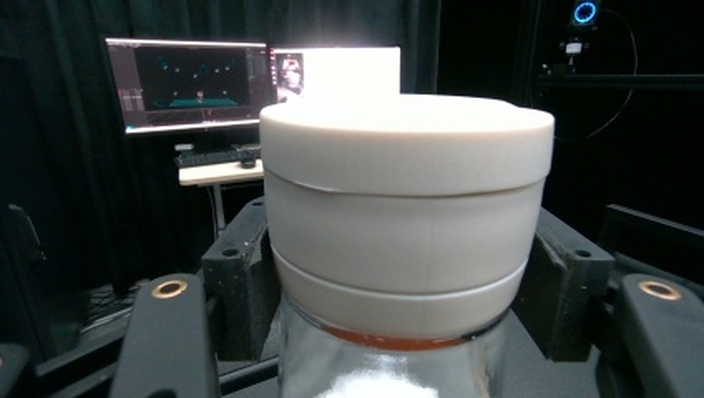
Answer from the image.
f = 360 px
### What is the distance between the camera and pixel (x=123, y=231)? Give it in feet.
approximately 6.1 feet

### From this vantage point, how far off is the keyboard located at (x=216, y=158)? Give it in feet.
approximately 5.3 feet

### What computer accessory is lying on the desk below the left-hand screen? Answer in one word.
Keyboard

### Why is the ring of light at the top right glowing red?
It's glowing blue, not red.

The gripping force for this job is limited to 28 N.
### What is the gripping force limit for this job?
The gripping force limit is 28 N.

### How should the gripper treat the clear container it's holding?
Grip it firmly but gently and keep it upright, since the clear part could be glass.

### Which of the lit monitor located at (x=188, y=85) and the white lid located at (x=407, y=206) is at the greater distance from the camera?
the lit monitor

### Of pixel (x=296, y=82) and pixel (x=429, y=310), which sits deeper in the scene?
pixel (x=296, y=82)

